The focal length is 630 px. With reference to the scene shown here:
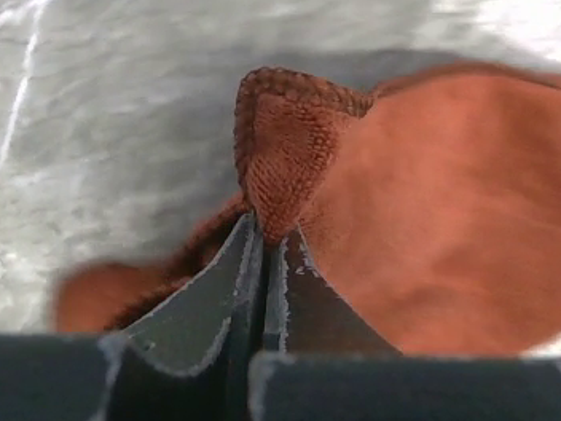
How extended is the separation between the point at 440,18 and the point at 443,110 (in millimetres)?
42

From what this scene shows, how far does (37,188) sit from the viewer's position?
0.23m

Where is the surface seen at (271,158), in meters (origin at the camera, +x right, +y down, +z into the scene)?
(-0.002, -0.010, 0.123)

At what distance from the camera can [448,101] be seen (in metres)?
0.28

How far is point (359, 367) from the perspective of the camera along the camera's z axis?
0.111 ft

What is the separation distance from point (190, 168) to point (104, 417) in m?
0.22

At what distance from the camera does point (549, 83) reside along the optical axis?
0.31 meters

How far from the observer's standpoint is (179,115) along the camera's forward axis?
0.24 meters

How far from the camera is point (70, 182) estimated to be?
235mm

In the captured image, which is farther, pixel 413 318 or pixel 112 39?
pixel 413 318

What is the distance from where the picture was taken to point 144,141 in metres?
0.24

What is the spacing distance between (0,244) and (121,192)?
0.155 ft

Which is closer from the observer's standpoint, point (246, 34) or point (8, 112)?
point (8, 112)

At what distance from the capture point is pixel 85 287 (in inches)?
9.87

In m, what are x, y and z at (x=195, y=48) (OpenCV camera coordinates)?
(-0.032, -0.061, 0.233)

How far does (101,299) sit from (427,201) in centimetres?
15.4

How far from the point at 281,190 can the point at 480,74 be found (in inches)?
7.56

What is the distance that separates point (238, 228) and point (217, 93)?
120 millimetres

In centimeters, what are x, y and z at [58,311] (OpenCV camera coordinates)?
(-8.8, 3.9, 25.3)

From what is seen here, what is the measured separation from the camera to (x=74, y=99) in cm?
22.2

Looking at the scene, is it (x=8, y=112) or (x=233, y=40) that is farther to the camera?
(x=233, y=40)

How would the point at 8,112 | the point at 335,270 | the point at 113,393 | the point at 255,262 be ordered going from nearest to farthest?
the point at 113,393 < the point at 255,262 < the point at 8,112 < the point at 335,270

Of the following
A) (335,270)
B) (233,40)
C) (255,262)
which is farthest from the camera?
(335,270)
